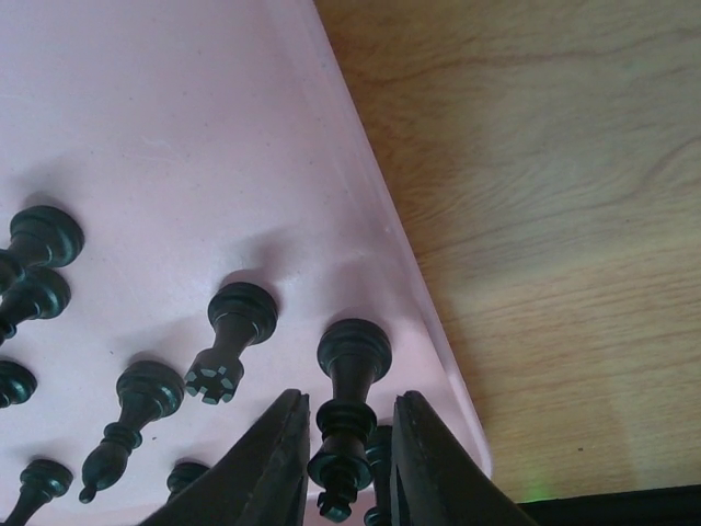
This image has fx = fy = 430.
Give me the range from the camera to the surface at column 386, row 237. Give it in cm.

about 10 centimeters

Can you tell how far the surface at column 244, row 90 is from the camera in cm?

about 8 centimeters

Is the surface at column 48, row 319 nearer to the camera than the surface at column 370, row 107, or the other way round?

the surface at column 370, row 107

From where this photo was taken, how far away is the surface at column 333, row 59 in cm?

about 8 centimeters

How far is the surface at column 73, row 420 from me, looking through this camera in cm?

about 15 centimeters

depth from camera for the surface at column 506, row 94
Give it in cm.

about 8 centimeters

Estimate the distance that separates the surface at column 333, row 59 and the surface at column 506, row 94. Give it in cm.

about 3 centimeters

